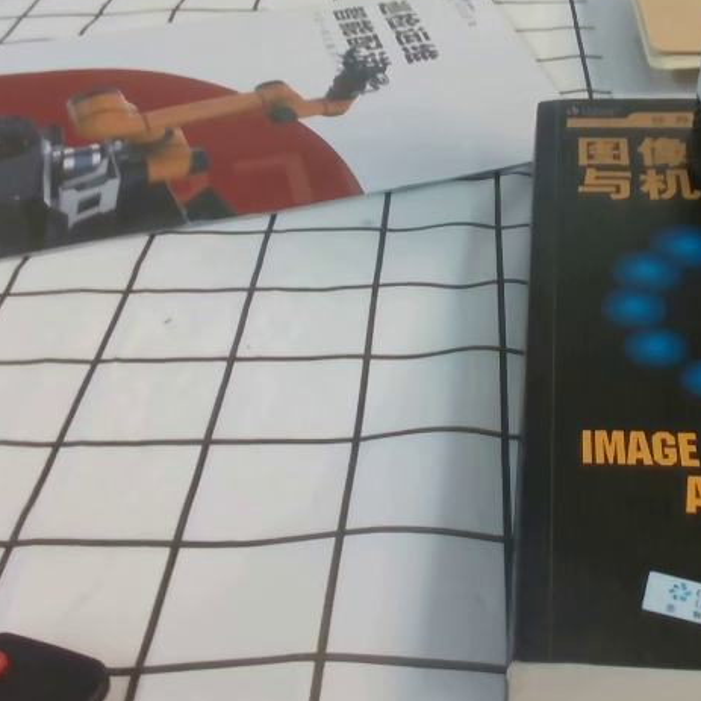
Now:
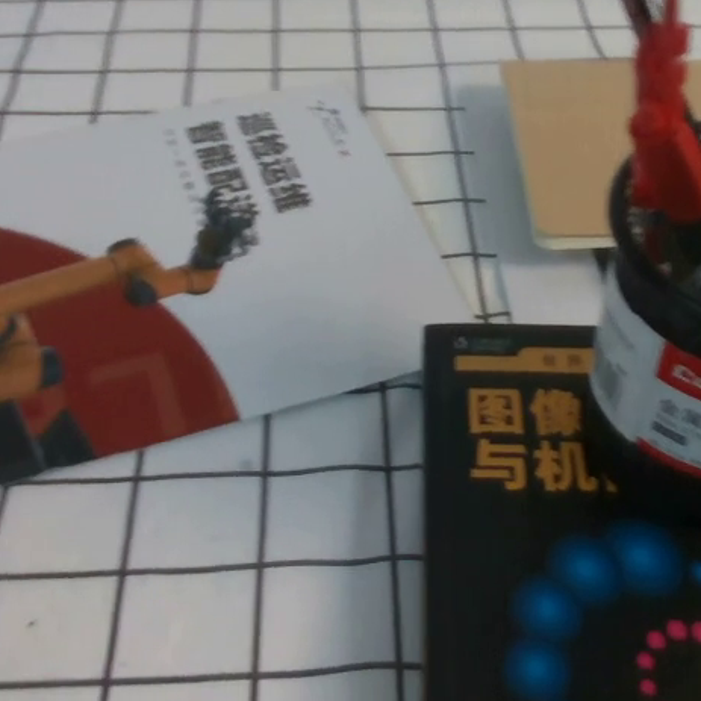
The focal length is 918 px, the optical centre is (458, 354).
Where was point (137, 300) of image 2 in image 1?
[278, 119]
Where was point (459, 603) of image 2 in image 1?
[560, 269]
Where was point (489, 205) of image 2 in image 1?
[605, 59]
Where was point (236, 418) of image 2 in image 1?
[360, 193]
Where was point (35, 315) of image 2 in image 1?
[189, 128]
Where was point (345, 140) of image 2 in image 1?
[474, 15]
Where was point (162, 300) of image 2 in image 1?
[301, 119]
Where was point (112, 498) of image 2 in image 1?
[247, 243]
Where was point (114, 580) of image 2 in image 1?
[243, 294]
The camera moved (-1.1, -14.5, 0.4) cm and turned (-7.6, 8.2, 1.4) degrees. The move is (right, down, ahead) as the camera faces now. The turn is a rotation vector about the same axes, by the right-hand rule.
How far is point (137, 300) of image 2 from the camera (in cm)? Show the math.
Same point in image 1: (278, 119)
Lens distortion: small
Without the rotation = (278, 119) rotated by (7.6, -8.2, -1.4) degrees = (117, -23)
Shift in y = -23 - 300 = -323 px
Pixels from centre = -23 - 354 = -377 px
Depth = (focal length * move down - pixels from centre * move ahead) / shift = (918 * (-14.5) - (-377) * 0.4) / (-323) = (-13311 - (-150.8)) / (-323) = -13160.2 / (-323) = 40.7 cm
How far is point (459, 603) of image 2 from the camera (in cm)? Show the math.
Same point in image 1: (560, 269)
Lens distortion: small
Without the rotation = (560, 269) rotated by (7.6, -8.2, -1.4) degrees = (425, 144)
Shift in y = 144 - 603 = -459 px
Pixels from centre = 144 - 354 = -210 px
Depth = (focal length * move down - pixels from centre * move ahead) / shift = (918 * (-14.5) - (-210) * 0.4) / (-459) = (-13311 - (-84)) / (-459) = -13227 / (-459) = 28.8 cm
